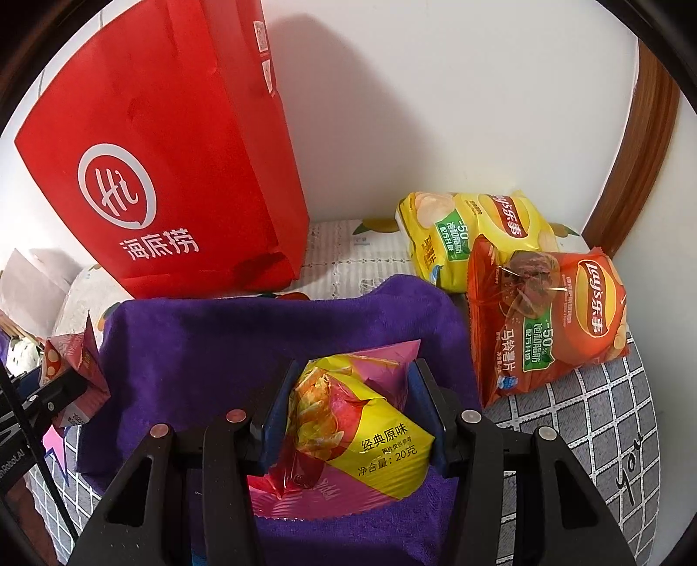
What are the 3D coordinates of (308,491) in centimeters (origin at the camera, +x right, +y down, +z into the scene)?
(-1.6, 7.0, 7.6)

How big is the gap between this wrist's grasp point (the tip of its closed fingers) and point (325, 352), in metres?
0.081

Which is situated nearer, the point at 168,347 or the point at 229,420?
the point at 229,420

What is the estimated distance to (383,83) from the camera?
18.9 cm

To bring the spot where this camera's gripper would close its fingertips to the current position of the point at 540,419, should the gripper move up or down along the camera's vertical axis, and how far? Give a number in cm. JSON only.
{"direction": "down", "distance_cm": 6.3}

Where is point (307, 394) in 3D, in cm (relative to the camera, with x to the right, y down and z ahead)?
(-1.7, 3.6, 9.3)

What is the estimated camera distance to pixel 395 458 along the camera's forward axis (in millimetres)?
73

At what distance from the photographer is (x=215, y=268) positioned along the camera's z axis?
0.678 ft

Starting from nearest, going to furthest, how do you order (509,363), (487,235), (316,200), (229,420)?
(229,420)
(509,363)
(487,235)
(316,200)

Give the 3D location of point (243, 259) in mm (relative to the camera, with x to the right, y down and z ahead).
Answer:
(-88, -29, 201)

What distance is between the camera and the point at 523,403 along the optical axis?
0.558 ft

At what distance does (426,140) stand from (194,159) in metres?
0.221

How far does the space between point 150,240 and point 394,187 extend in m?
0.255

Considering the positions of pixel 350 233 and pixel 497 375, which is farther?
pixel 350 233

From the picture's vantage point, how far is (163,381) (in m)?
0.199

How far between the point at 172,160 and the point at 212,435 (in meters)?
0.152

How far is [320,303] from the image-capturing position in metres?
0.203

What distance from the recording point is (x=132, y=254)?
0.186 m

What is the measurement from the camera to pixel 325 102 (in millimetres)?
203

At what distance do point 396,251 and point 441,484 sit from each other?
22.0cm

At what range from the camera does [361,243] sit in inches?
11.20

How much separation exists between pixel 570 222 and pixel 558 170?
0.394ft

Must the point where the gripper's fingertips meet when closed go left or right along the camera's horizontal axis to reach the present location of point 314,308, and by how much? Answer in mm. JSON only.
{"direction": "left", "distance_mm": 31}

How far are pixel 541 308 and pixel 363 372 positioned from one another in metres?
0.141

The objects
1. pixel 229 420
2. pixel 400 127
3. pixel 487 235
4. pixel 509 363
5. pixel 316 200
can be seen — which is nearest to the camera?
pixel 229 420

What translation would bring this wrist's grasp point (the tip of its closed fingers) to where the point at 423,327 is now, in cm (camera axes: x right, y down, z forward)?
(4.8, -1.4, 5.5)

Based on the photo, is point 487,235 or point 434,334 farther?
point 487,235
